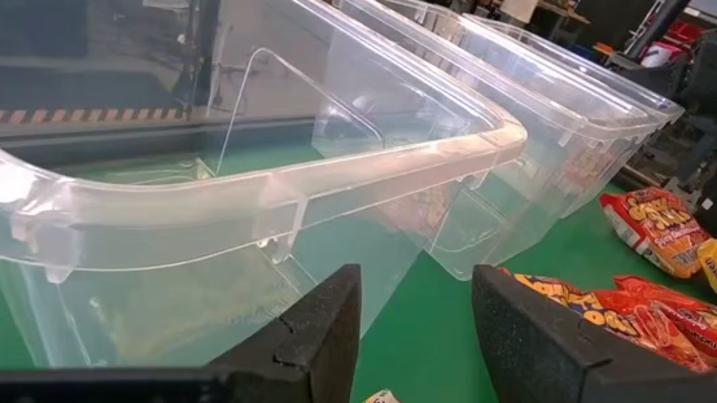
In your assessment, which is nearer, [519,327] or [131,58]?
[519,327]

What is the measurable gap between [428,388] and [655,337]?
0.514ft

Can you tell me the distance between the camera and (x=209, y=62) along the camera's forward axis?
348 millimetres

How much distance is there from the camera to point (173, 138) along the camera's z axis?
1.100 feet

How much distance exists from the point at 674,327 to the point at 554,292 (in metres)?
0.086

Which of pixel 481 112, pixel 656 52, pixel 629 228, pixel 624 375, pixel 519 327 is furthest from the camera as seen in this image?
pixel 656 52

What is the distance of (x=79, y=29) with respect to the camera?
0.287 m

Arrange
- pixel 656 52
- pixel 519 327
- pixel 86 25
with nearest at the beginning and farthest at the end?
1. pixel 519 327
2. pixel 86 25
3. pixel 656 52

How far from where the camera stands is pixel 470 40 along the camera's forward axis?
0.453 m

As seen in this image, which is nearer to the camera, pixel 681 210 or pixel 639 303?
pixel 639 303

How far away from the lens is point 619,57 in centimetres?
100.0

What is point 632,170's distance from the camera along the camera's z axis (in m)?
0.668

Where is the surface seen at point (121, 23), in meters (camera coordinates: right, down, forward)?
(-0.165, -0.123, 0.300)

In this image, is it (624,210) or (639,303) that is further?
(624,210)

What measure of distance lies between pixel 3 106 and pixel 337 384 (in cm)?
31.6

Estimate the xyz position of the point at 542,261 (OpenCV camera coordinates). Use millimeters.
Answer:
(171, 55, 380)

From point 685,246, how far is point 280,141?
444 millimetres

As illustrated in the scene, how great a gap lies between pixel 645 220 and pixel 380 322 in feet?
1.199

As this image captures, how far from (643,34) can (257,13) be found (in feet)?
3.610

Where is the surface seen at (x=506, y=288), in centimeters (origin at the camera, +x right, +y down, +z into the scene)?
(3.1, 1.8, 8.7)

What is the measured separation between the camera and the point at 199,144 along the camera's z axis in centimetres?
34.9

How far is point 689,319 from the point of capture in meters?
0.283

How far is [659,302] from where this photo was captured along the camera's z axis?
0.304 metres
